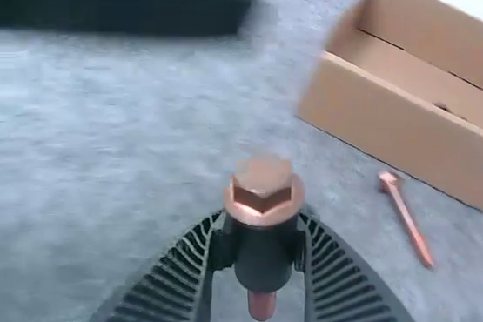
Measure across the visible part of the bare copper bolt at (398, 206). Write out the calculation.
Physical size ≈ 7.3 cm
Opposite edges: (384, 172), (425, 266)
Size in the image = sqrt((425 - 384)^2 + (266 - 172)^2) = 103 px
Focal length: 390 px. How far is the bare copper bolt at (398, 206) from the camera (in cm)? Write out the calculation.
Distance from the camera = focal length * physical size / size in the image = 390 * 7.3 / 103 = 27.6 cm
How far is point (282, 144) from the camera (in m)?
0.311
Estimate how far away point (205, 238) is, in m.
0.110
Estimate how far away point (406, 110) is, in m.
0.289
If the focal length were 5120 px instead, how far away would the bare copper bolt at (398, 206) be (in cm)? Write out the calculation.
Distance from the camera = focal length * physical size / size in the image = 5120 * 7.3 / 103 = 362.9 cm
